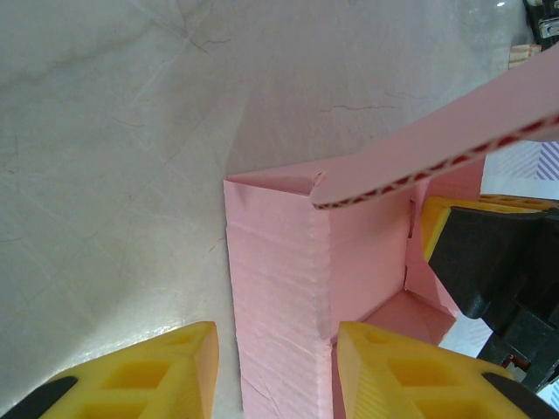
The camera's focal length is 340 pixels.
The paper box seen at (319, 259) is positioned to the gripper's right.
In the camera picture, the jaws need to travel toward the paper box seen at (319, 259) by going up.
